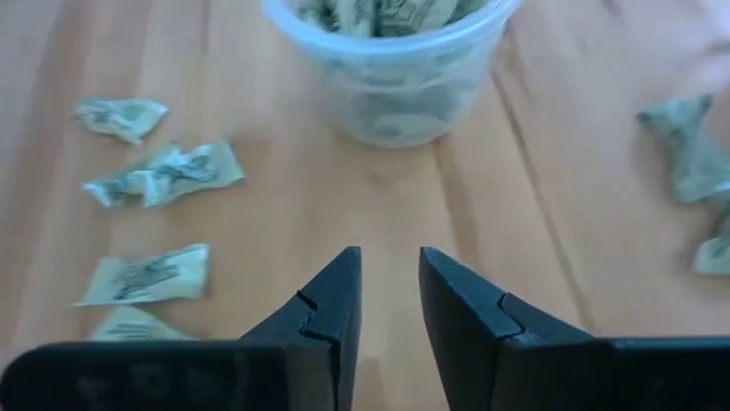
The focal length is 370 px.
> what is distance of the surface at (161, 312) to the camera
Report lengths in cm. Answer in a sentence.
The surface at (161, 312) sits 17.8 cm from the camera.
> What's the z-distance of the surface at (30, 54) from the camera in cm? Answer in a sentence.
The surface at (30, 54) is at a depth of 27.0 cm.
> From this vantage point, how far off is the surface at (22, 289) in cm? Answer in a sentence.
The estimated depth of the surface at (22, 289) from the camera is 19.2 cm.
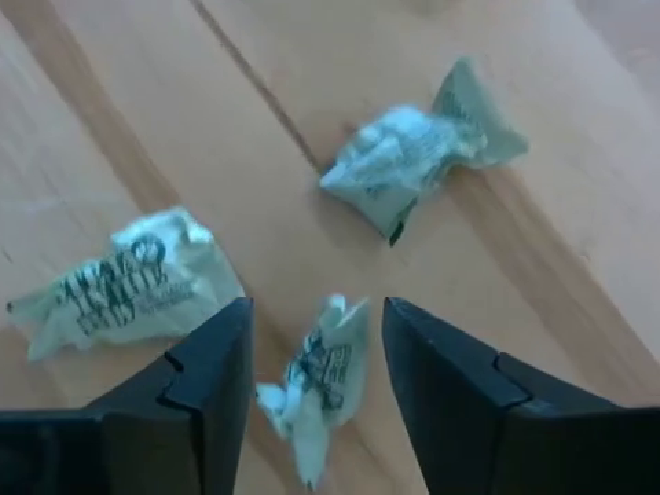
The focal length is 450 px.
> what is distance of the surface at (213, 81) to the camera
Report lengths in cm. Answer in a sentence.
The surface at (213, 81) sits 11.9 cm from the camera.
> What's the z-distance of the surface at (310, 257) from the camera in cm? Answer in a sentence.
The surface at (310, 257) is at a depth of 11.9 cm.
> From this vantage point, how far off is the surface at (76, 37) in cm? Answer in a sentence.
The estimated depth of the surface at (76, 37) from the camera is 11.5 cm.
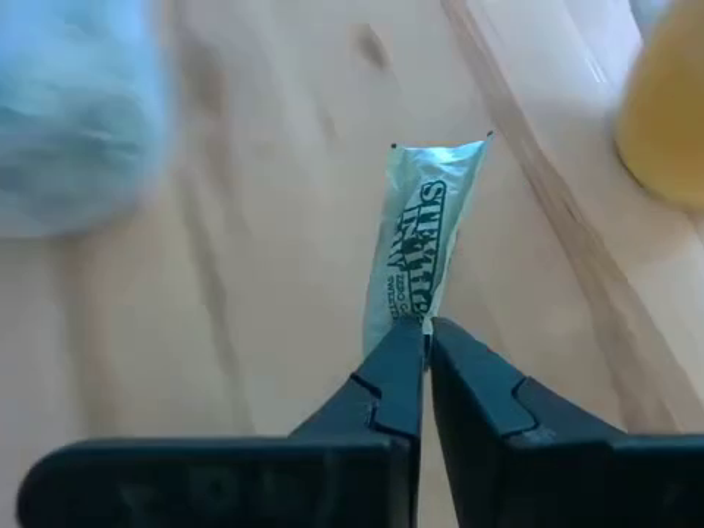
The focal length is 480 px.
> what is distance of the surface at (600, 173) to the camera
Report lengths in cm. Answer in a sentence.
The surface at (600, 173) sits 17.7 cm from the camera.
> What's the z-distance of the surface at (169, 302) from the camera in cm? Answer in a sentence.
The surface at (169, 302) is at a depth of 15.8 cm.
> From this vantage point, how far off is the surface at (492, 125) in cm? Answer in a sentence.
The estimated depth of the surface at (492, 125) from the camera is 18.3 cm.
